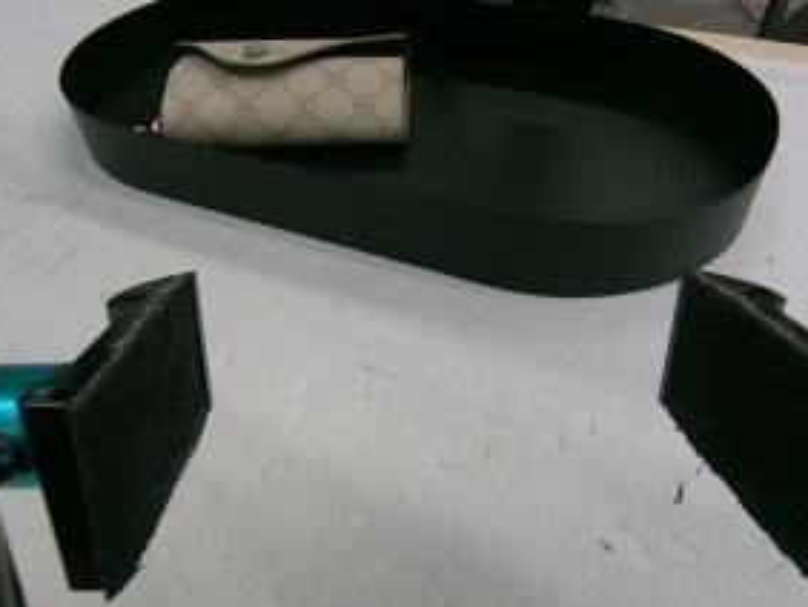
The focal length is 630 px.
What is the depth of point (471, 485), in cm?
15.6
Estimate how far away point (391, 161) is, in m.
0.26
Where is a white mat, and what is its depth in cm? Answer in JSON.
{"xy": [425, 571], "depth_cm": 14.1}
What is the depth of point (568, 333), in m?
0.19
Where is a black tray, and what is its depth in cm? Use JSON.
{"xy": [580, 227], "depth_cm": 18.2}
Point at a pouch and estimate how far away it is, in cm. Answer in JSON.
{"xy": [290, 95], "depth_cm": 24.8}
